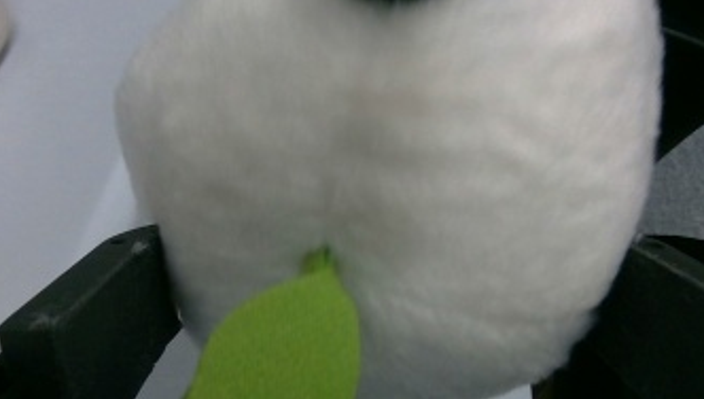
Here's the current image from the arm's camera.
- distance from the spot at pixel (56, 196) to the spot at pixel (62, 380)?
A) 0.41 m B) 0.10 m C) 0.20 m D) 0.83 m
- C
- I want to know how far the spot at pixel (13, 393) is from the spot at pixel (5, 296).
A) 0.18 m B) 0.09 m
- A
- What's the depth to the spot at pixel (418, 219)?
A) 0.06 m B) 0.35 m C) 0.11 m D) 0.20 m
- A
- I'm wondering how far the spot at pixel (673, 313) is from the spot at pixel (68, 298).
A) 0.03 m B) 0.09 m C) 0.05 m
- B
